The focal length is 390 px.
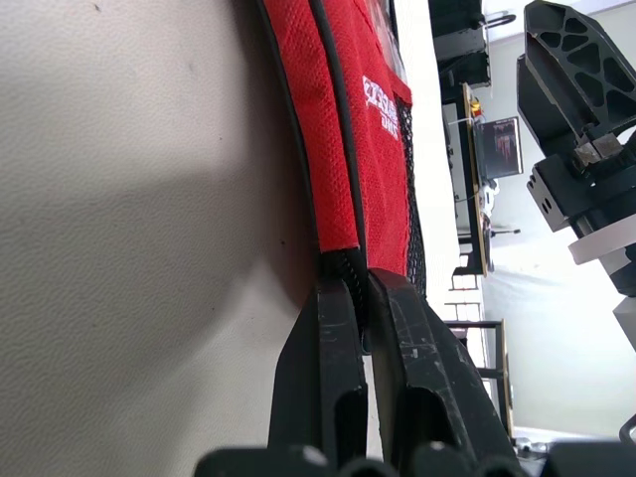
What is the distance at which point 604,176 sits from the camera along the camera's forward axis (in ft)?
0.548

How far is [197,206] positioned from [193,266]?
0.051 ft

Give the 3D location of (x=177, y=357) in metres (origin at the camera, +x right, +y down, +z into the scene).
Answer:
(-0.033, 0.028, 0.093)

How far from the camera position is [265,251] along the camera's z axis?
125mm

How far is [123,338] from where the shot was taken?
0.081m

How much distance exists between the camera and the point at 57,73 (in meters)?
0.073

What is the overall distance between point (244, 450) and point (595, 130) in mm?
179

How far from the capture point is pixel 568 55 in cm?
16.2

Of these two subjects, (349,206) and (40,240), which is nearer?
(40,240)

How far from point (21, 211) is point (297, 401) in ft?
0.189

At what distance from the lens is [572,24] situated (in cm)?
16.3

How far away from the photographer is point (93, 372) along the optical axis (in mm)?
76

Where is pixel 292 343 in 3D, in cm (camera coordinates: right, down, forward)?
(-0.5, 1.9, 7.2)

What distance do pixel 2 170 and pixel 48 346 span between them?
3.2 centimetres

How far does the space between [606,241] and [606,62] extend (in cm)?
7.4

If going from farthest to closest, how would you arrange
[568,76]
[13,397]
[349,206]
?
1. [568,76]
2. [349,206]
3. [13,397]

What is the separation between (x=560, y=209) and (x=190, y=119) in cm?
15.7

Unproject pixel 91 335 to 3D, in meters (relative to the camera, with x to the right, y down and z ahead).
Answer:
(-0.044, 0.018, 0.076)

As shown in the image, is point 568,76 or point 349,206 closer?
point 349,206

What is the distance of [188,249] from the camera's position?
0.317ft

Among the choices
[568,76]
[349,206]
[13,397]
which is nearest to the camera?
[13,397]

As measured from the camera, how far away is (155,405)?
86 millimetres

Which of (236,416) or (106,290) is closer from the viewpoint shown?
(106,290)
